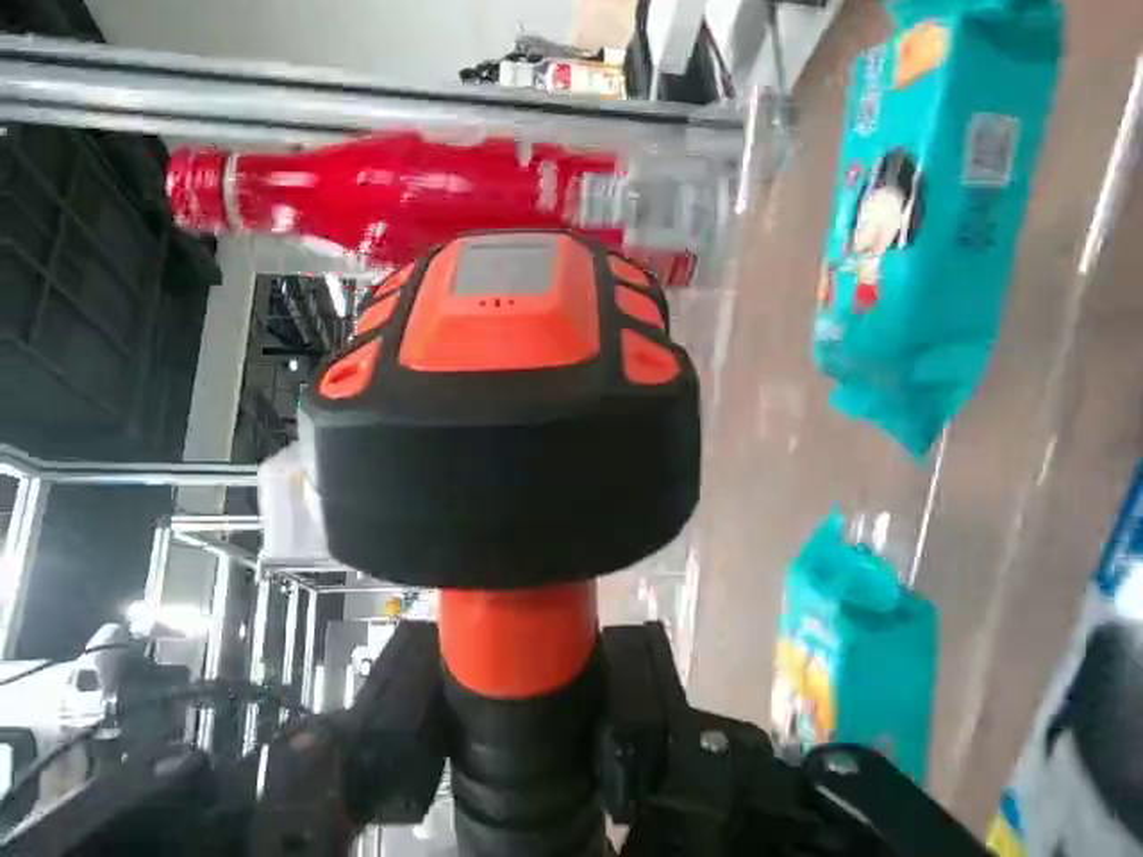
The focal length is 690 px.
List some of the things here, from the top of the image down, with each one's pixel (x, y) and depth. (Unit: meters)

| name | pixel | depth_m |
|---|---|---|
| teal snack bag | [945, 120] | 0.167 |
| red bottle | [386, 199] | 0.231 |
| teal snack bag | [858, 648] | 0.199 |
| blue and white package | [1076, 786] | 0.170 |

